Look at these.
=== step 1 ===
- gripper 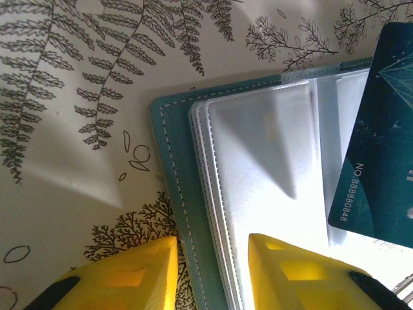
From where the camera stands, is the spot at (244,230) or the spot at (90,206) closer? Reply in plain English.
The closer one is the spot at (90,206).
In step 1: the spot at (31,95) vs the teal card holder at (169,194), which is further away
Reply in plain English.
The teal card holder at (169,194) is deeper.
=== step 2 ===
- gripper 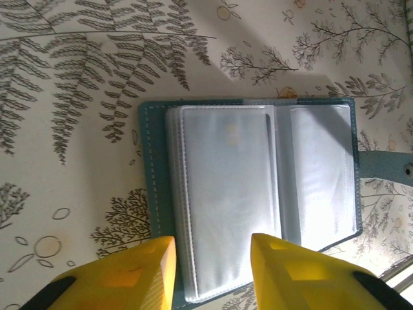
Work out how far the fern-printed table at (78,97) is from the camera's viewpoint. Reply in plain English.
Maybe 10.7 centimeters.
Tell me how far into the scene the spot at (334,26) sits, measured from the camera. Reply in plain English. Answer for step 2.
18.4 centimeters or so.
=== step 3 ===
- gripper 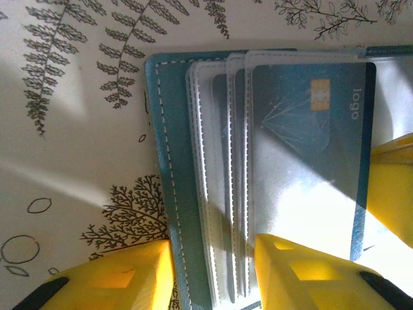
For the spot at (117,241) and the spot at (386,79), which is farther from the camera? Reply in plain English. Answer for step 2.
The spot at (386,79) is farther.
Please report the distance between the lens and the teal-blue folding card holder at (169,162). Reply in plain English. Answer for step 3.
Maybe 8.1 centimeters.
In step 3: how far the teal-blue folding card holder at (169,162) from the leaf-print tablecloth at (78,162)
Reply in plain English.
2.7 centimeters
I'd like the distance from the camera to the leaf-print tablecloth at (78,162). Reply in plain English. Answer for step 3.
Roughly 7.6 centimeters from the viewpoint.
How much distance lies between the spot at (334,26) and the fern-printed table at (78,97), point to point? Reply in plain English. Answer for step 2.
They're about 18.2 centimeters apart.
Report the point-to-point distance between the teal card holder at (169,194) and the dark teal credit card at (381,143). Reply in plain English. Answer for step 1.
Around 8.5 centimeters.
